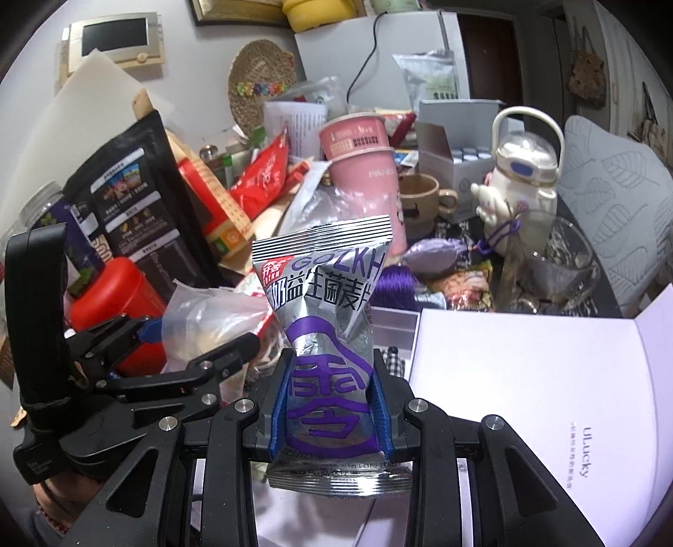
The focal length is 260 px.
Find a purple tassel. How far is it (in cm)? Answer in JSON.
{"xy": [396, 287], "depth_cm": 21.2}
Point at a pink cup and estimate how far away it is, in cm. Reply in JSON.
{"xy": [358, 131], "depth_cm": 24.2}
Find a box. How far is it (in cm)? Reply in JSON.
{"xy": [457, 124], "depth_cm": 32.3}
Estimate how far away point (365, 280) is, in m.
0.107
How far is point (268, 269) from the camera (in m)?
0.111
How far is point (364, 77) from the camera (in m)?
0.592
